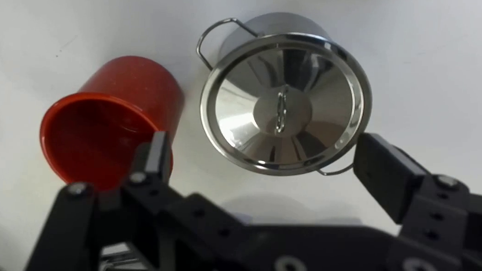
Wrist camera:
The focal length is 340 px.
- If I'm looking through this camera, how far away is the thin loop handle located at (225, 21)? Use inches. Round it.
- Looks like 10 in.
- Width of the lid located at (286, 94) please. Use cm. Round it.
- roughly 10 cm
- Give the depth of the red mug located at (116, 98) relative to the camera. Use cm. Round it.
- I'd say 21 cm.
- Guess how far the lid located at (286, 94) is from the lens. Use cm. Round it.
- About 20 cm.
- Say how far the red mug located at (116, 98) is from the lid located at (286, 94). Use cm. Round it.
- approx 10 cm
